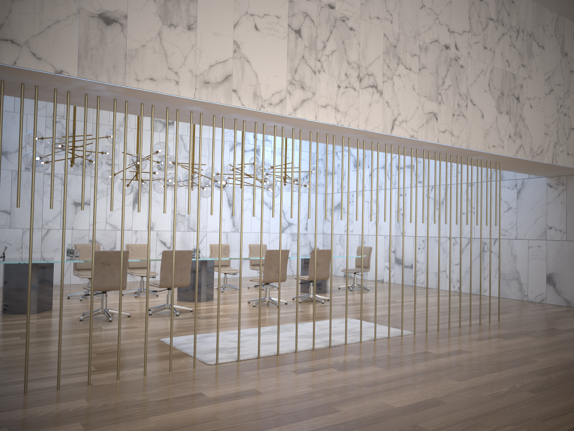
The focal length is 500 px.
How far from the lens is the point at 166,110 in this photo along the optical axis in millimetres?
4616

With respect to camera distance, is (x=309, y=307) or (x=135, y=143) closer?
(x=309, y=307)

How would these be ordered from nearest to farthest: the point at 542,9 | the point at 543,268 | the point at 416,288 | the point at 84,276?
1. the point at 542,9
2. the point at 84,276
3. the point at 543,268
4. the point at 416,288

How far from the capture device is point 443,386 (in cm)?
433

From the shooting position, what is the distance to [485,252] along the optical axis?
10.9m

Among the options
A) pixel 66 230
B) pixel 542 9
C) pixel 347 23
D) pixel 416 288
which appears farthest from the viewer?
pixel 416 288

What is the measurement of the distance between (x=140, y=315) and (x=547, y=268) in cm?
771

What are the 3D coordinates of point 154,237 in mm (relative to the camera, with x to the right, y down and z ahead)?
(-3314, 556, 12478)

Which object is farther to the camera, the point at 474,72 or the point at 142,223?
the point at 142,223

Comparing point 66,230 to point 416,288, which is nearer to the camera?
point 66,230

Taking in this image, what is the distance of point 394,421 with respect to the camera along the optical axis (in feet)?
11.5

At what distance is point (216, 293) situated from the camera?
33.9 feet

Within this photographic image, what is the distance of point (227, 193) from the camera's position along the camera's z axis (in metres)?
13.7

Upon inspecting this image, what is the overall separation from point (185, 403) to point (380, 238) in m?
10.3

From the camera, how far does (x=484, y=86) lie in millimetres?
7013

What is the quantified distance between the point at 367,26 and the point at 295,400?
415 cm

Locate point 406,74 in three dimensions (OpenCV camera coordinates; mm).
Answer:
(1458, -1726, 6086)

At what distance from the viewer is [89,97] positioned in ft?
14.8

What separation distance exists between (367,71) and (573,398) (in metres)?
3.83

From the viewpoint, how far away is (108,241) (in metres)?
11.8

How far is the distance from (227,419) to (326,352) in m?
2.18

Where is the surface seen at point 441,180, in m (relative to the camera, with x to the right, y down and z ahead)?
(3.72, -0.83, 11.94)

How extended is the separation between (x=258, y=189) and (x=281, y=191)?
8.95m
